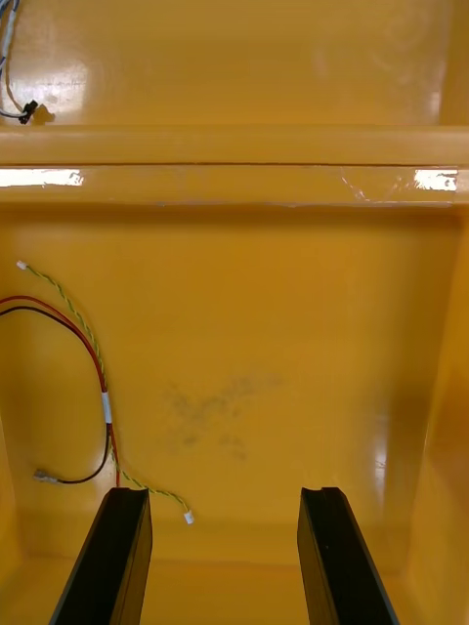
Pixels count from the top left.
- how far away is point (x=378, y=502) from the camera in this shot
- about 0.278 m
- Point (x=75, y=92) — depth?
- about 0.214 m
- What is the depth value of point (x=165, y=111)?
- about 0.215 m
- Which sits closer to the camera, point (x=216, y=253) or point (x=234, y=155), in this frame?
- point (x=234, y=155)
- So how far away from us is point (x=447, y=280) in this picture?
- about 0.233 m
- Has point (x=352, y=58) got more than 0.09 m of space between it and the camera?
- yes
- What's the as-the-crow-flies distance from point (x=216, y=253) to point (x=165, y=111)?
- about 0.084 m
